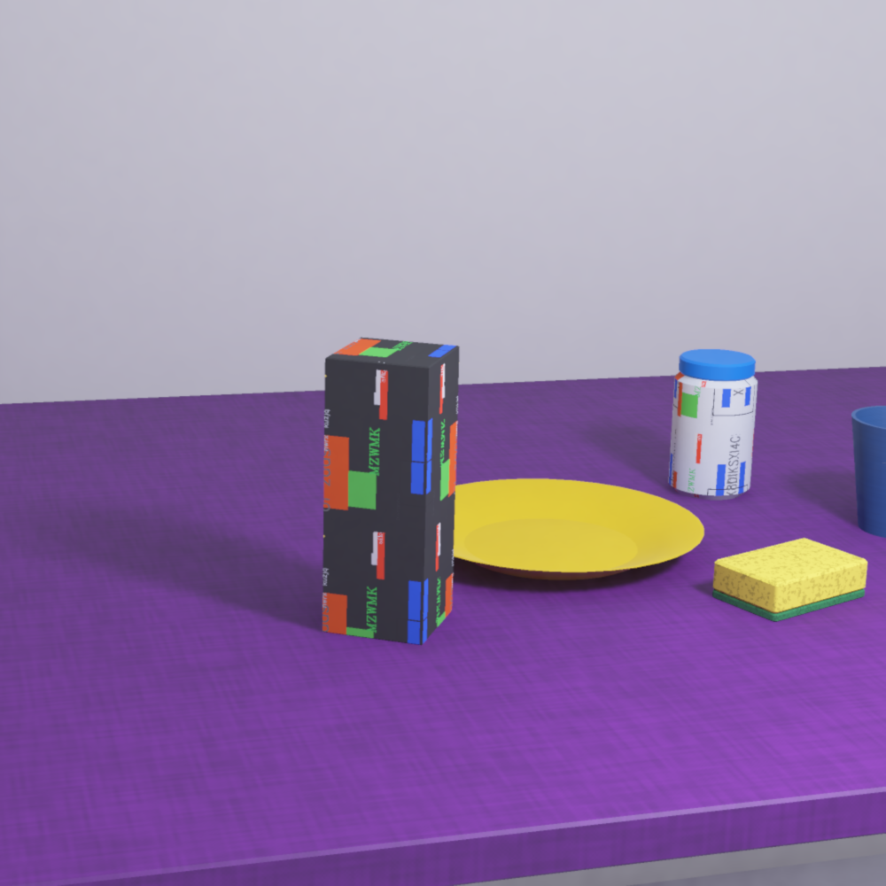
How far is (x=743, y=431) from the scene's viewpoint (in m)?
1.581

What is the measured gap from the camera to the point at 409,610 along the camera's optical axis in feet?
4.081

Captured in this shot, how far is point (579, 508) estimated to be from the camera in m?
1.529

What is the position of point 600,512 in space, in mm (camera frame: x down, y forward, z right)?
(57, 1520, 130)

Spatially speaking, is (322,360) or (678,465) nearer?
(678,465)

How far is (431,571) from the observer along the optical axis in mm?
1253

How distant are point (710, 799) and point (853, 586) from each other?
0.367 metres

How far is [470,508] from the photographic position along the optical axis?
4.964 ft

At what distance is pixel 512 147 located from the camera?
6.348 feet

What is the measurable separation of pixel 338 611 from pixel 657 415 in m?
0.700

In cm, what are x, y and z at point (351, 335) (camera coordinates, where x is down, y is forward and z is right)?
(-11.3, 193.9, -9.7)

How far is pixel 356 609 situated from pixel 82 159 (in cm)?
74.4

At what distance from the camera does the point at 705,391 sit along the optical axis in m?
1.566

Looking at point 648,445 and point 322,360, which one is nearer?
point 648,445

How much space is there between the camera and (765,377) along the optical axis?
2.056 m

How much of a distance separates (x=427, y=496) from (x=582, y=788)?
25.8cm

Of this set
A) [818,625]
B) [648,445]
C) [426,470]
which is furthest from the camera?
[648,445]
